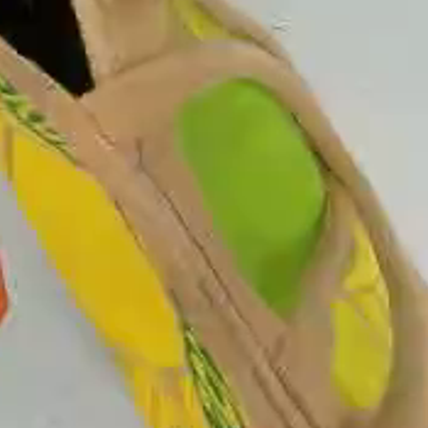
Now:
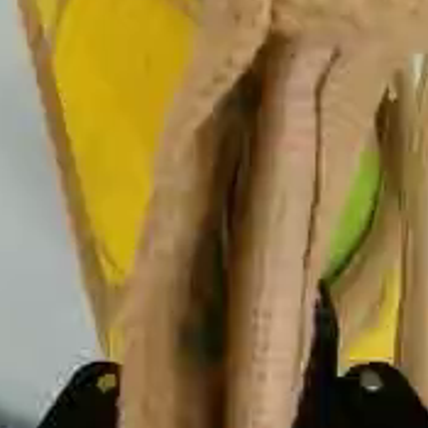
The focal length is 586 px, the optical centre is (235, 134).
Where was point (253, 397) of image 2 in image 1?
moved
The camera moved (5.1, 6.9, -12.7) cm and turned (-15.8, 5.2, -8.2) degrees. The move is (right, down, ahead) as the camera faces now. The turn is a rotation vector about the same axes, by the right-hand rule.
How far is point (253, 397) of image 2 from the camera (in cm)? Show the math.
Same point in image 1: it moved, so can't triangulate
Depth by eye ≈ 9.3 cm
